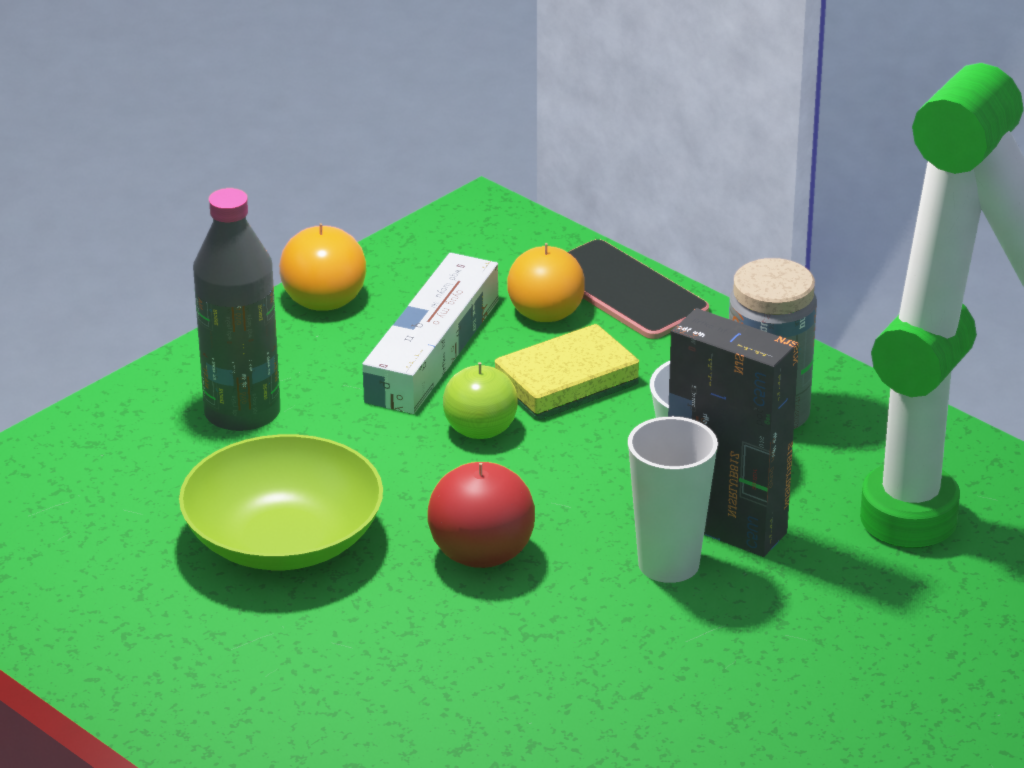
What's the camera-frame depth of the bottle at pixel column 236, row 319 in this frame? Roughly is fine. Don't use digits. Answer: eight feet
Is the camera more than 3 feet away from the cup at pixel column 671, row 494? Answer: yep
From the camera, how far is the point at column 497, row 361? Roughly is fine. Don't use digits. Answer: eight feet
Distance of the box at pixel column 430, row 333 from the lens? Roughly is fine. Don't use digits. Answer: eight feet
